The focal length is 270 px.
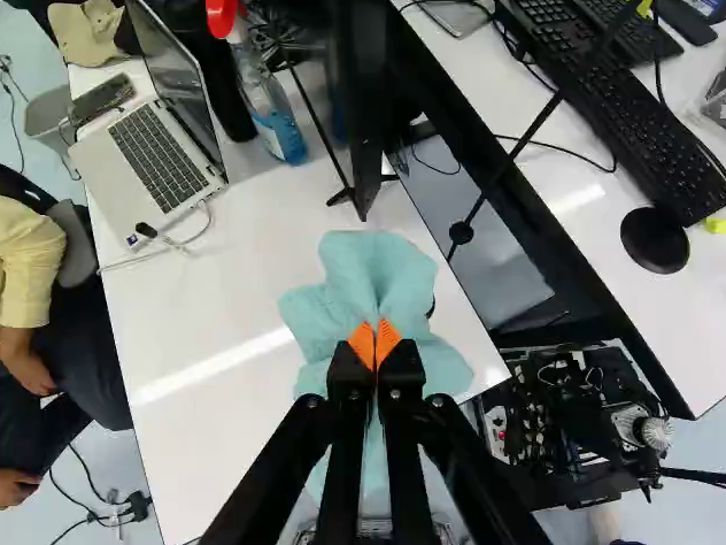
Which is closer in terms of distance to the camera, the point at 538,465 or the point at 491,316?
the point at 538,465

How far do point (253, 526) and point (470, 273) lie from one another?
1322 millimetres

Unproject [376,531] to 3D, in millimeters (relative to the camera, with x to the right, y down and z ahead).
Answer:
(46, 909, 919)

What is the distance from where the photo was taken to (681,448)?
1059 mm

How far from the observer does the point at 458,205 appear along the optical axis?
1.388 m

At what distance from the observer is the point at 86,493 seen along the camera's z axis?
1.097 m

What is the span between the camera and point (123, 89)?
64.7cm

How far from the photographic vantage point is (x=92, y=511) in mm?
1076

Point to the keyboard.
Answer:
(620, 90)

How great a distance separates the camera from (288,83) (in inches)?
25.48

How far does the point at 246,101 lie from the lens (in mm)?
480

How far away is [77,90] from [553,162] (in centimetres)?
103.0

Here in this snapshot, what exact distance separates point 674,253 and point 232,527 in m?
0.500

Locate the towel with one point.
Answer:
[385,278]

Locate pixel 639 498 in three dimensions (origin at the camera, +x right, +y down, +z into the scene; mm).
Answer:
(1098, 898, 977)

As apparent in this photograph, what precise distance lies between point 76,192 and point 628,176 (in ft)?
7.509

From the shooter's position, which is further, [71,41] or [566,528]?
[566,528]

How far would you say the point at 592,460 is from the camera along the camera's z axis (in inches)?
35.40

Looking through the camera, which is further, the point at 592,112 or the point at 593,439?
the point at 593,439
